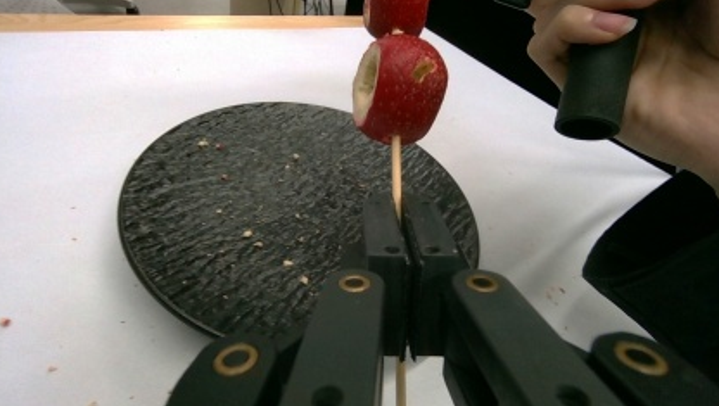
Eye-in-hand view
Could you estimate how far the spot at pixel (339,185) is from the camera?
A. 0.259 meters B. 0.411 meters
A. 0.259 meters
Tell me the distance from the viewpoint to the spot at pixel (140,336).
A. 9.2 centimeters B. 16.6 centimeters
B. 16.6 centimeters
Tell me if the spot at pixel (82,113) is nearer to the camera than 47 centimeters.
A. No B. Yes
B. Yes
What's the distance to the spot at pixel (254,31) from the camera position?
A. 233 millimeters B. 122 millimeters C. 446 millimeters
C. 446 millimeters
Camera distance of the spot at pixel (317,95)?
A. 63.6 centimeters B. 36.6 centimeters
B. 36.6 centimeters
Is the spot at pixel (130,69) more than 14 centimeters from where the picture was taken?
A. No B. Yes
B. Yes
